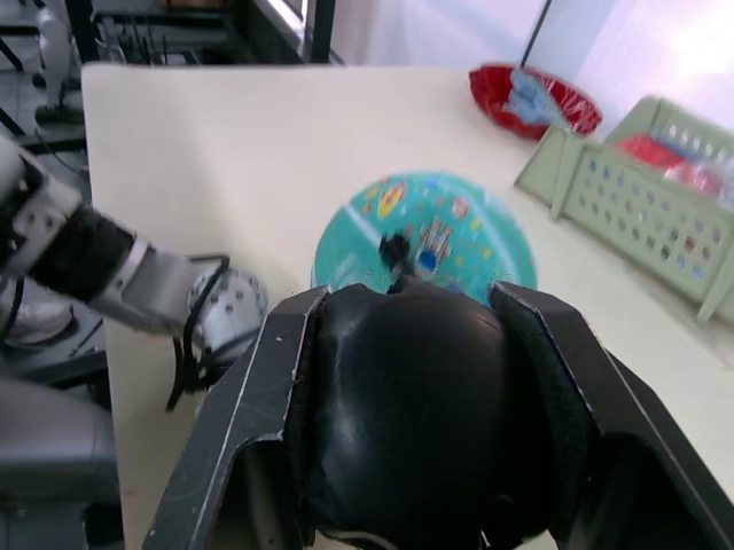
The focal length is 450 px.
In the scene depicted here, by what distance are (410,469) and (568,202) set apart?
573 millimetres

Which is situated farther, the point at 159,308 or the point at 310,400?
the point at 159,308

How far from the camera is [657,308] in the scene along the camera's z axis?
49.8 cm

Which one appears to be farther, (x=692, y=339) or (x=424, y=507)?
(x=692, y=339)

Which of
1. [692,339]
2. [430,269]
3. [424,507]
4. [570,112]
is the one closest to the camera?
[424,507]

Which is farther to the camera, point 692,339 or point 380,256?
point 692,339

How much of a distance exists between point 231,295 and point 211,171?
0.271m

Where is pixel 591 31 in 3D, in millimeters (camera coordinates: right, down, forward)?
(429, -452, 838)

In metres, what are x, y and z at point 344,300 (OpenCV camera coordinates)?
(-0.004, 0.006, 0.084)

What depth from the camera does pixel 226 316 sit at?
1.013 feet

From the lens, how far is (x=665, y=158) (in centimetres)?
61.0

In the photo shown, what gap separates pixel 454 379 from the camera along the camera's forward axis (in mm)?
68

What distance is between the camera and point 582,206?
1.817 ft

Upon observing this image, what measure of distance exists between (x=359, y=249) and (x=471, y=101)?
602mm

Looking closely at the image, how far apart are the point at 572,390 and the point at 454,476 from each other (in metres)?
0.020

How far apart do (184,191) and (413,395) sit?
0.494 m

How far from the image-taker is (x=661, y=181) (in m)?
0.481

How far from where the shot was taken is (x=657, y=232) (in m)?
0.500

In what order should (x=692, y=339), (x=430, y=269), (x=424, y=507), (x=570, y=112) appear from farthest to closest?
(x=570, y=112), (x=692, y=339), (x=430, y=269), (x=424, y=507)

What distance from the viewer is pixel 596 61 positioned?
2.748 feet

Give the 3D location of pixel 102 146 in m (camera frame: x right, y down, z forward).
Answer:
(-0.313, -0.149, 0.533)

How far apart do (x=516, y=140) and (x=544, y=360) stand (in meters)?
0.722

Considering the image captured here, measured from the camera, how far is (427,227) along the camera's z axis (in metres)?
0.295
